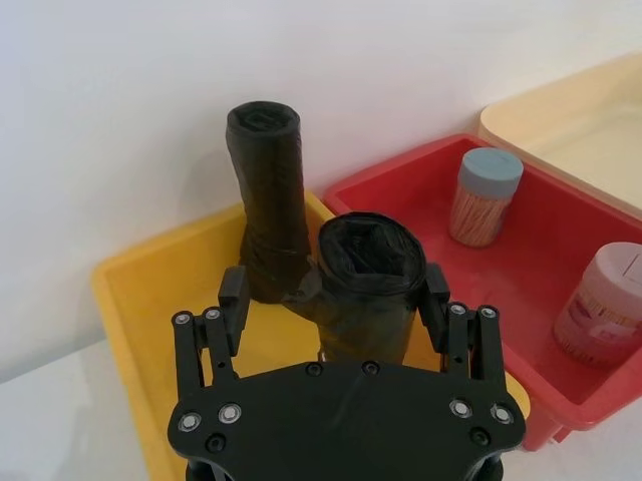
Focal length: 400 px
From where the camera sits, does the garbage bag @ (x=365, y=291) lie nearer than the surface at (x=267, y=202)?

Yes.

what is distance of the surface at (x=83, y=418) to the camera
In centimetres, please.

Somewhere near 26.3 centimetres.

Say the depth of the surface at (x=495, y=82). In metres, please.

Estimated at 0.420 metres.

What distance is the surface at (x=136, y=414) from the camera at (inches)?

That's 8.1 inches.

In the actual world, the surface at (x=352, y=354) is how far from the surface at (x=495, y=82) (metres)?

It comes to 0.374 metres.

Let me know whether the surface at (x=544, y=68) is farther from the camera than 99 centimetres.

No.

